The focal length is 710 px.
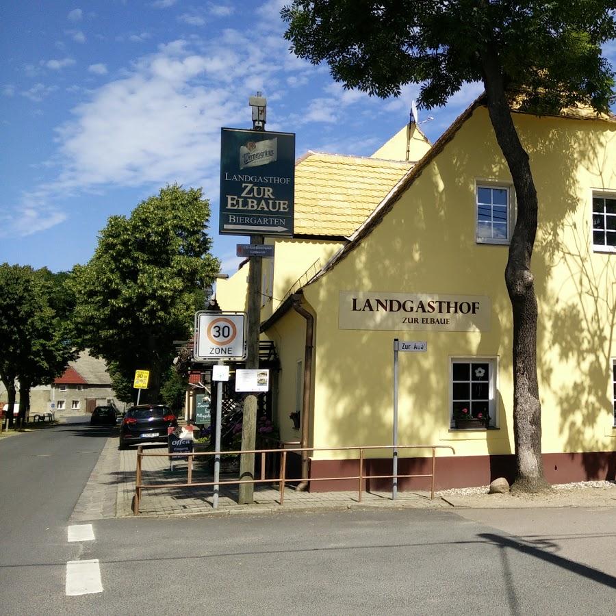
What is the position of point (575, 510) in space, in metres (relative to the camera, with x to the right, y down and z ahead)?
(4.08, 3.09, 10.82)

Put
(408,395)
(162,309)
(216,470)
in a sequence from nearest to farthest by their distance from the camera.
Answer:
(216,470) → (408,395) → (162,309)

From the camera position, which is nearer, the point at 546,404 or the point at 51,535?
the point at 51,535

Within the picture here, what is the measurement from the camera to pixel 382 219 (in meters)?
13.6

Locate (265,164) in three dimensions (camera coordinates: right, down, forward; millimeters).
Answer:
(-701, -2350, 11625)

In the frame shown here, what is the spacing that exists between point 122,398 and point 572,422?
59.9 m

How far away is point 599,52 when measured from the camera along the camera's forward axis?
40.8 feet

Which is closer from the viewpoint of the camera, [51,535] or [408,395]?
[51,535]

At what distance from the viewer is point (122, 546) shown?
27.2 feet

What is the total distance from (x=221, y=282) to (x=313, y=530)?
14.6m

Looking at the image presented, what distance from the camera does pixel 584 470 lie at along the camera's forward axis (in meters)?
13.9

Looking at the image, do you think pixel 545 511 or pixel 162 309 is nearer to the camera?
pixel 545 511

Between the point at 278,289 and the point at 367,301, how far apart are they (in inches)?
192

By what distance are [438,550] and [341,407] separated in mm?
5145

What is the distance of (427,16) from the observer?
1238 centimetres

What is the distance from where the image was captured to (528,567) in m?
7.14

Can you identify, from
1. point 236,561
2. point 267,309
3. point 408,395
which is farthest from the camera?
point 267,309

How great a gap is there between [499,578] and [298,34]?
10.6 meters

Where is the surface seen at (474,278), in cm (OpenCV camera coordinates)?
(326, -58, 1389)

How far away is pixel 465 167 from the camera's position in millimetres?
13945

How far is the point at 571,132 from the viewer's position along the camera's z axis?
47.4 feet

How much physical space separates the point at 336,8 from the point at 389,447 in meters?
7.83

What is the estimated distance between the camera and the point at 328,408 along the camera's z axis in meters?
12.9
